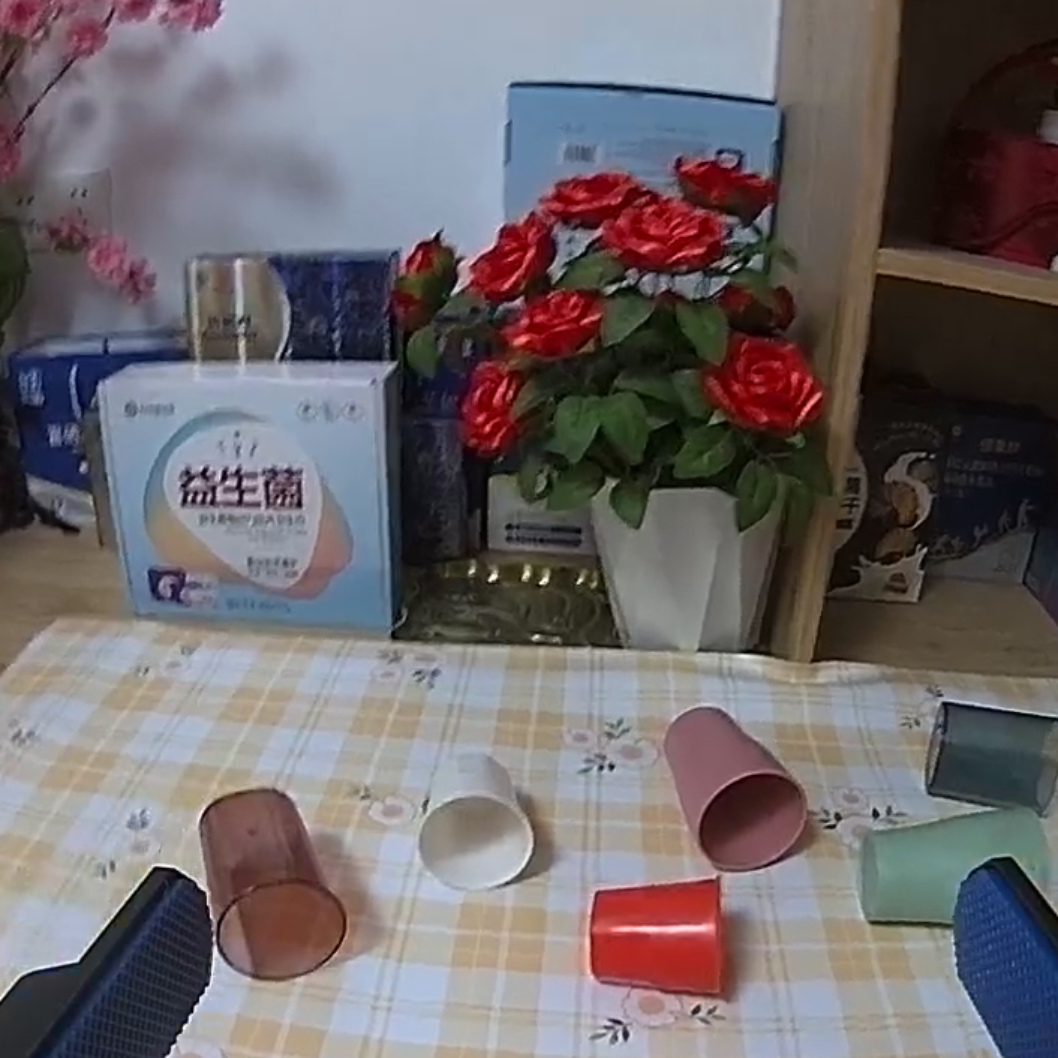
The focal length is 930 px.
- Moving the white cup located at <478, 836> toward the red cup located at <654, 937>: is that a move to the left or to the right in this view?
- right
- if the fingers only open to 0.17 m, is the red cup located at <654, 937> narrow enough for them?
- yep
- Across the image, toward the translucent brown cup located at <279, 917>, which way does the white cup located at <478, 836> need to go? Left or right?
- left
